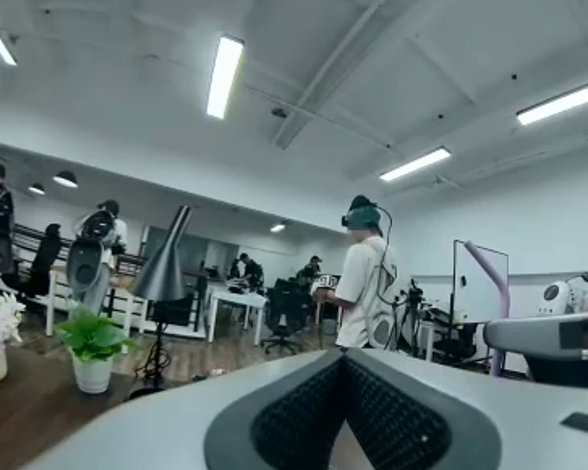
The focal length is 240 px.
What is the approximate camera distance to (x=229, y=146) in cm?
390.1

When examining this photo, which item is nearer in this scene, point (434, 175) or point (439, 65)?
point (439, 65)

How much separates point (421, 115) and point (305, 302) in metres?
2.994

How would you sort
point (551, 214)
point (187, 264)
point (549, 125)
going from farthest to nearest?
point (187, 264), point (551, 214), point (549, 125)

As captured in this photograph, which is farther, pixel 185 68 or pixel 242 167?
pixel 242 167

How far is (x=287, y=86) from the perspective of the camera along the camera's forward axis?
3015mm

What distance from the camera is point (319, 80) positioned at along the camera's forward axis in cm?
268.5

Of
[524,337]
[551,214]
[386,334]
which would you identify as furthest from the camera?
[551,214]

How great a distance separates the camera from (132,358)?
2155mm

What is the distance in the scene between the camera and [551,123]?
1821 millimetres

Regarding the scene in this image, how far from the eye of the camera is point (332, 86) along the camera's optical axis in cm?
262.9

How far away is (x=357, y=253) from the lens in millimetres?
1169

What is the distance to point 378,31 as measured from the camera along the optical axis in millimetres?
1878

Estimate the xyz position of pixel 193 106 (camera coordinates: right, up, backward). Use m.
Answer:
(-1.704, 2.087, -3.711)

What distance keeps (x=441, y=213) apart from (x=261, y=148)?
3.303 metres

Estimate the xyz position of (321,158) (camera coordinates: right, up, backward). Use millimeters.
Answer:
(478, 1405, -4308)

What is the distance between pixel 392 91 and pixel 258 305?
133.08 inches

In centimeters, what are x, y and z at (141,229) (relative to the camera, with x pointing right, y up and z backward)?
(-290.8, 9.9, -443.1)

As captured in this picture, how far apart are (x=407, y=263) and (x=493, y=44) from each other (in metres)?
3.596

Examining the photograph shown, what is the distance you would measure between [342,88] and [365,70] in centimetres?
37.6

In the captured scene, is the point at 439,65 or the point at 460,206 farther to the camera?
the point at 460,206

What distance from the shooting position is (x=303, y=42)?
231.6 centimetres

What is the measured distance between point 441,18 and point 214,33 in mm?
2439
